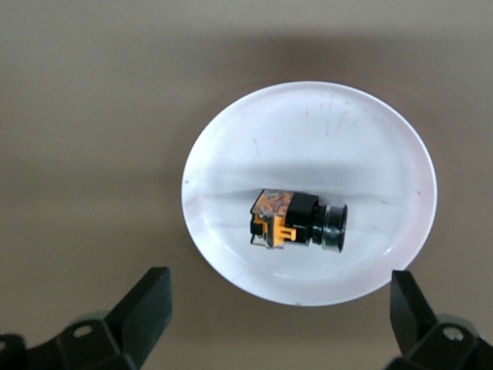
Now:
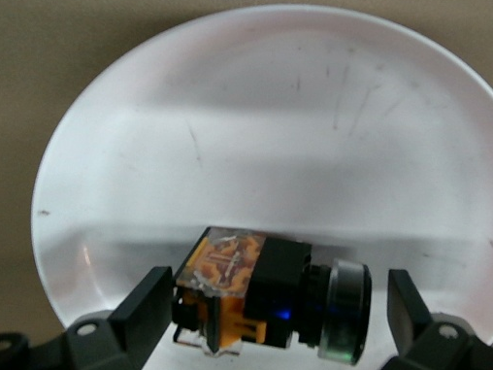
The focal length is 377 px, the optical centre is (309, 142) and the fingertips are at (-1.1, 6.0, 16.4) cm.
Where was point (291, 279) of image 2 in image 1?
[307, 209]
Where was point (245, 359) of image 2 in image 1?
[286, 251]
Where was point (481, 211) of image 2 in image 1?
[410, 175]
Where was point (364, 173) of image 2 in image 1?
[344, 157]
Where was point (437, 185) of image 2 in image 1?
[384, 161]
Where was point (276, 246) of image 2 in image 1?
[299, 196]
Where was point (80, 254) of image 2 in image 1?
[199, 203]
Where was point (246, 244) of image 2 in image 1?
[284, 196]
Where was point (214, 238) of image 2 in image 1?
[267, 194]
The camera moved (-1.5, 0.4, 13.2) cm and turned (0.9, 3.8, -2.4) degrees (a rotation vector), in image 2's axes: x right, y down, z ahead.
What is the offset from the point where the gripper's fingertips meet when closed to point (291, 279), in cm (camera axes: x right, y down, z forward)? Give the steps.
In image 1: (307, 209)
Lens distortion: small
With the camera's turn undone = (307, 209) rotated by (-0.9, -3.8, 2.4) degrees = (279, 215)
Parallax in y = 215 - 279 = -64 px
Pixels from centre = 215 - 142 = 73 px
Depth = (focal length * move down - pixels from centre * move ahead) / parallax = (377 * 0.4 - 73 * 13.2) / (-64) = (150.8 - 963.6) / (-64) = -812.8 / (-64) = 12.7 cm
Right of the camera = (x - centre x) * depth / focal length = (291 - 309) * 12.7 / 377 = -0.6 cm
Down from the camera = (y - centre y) * depth / focal length = (279 - 142) * 12.7 / 377 = 4.6 cm
Offset = (right, down, depth) - fingertips = (-0.6, 4.6, 12.7) - (-1.1, 6.0, 16.4) = (0.5, -1.4, -3.7) cm
Between the fingers? maybe
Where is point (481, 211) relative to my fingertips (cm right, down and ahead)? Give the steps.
In image 1: (410, 175)
Lens distortion: small
With the camera's turn undone = (410, 175) rotated by (-0.9, -3.8, 2.4) degrees = (382, 184)
Parallax in x = 382 - 481 = -99 px
Pixels from centre = 382 - 309 = 73 px
Depth = (focal length * move right - pixels from centre * move ahead) / parallax = (377 * (-1.5) - 73 * 13.2) / (-99) = (-565.5 - 963.6) / (-99) = -1529.1 / (-99) = 15.4 cm
Right of the camera = (x - centre x) * depth / focal length = (481 - 309) * 15.4 / 377 = 7.0 cm
Down from the camera = (y - centre y) * depth / focal length = (211 - 142) * 15.4 / 377 = 2.8 cm
Offset = (right, down, depth) - fingertips = (7.0, 2.8, 15.4) - (-1.1, 6.0, 16.4) = (8.1, -3.2, -1.0) cm
Between the fingers? no
